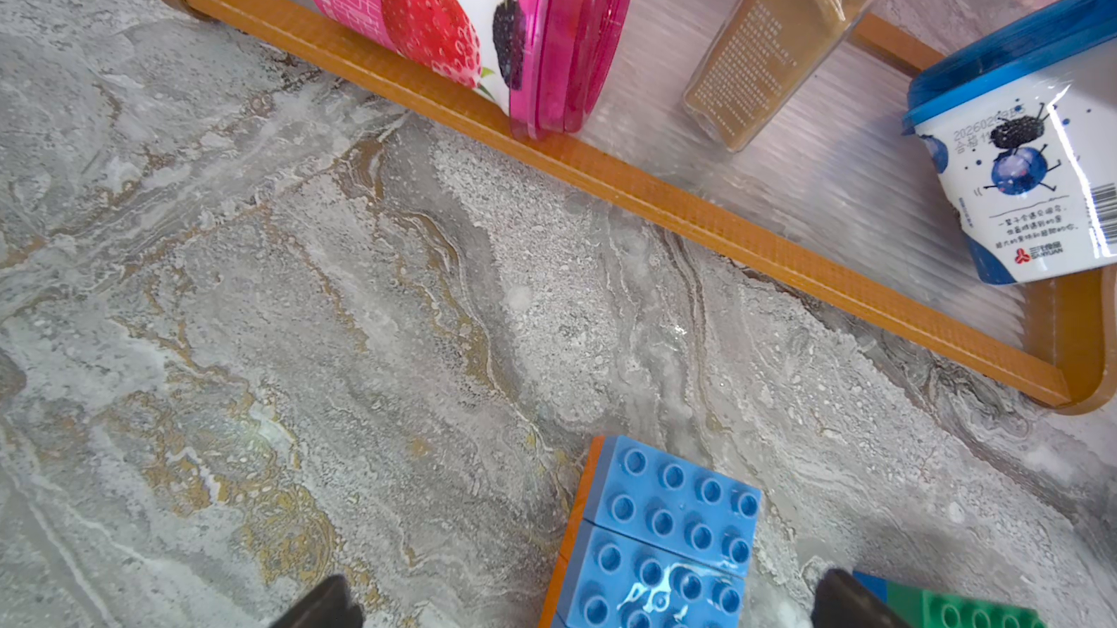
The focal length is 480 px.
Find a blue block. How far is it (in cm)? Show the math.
Pixel: (656, 498)
Edge pixels: (594, 475), (754, 532)
Apparent size = sqrt((754 - 594)^2 + (532 - 475)^2) = 170 px
Real size ≈ 6.6 cm
Depth = focal length * real size / apparent size = 480 * 6.6 / 170 = 18.6 cm
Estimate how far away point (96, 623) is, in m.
0.16
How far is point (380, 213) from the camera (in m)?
0.21
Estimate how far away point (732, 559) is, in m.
0.18
